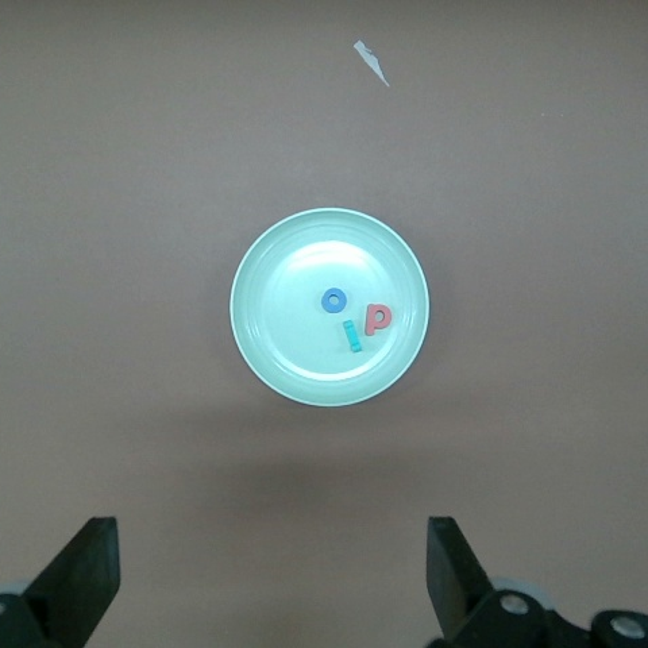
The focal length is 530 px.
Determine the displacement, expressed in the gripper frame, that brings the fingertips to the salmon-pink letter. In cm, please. Right 8.1 centimetres, then up 4.0 centimetres, then forward 38.0 centimetres
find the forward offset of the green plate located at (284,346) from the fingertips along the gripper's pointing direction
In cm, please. 37.9 centimetres
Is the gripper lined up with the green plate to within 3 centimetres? Yes
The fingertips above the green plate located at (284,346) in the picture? No
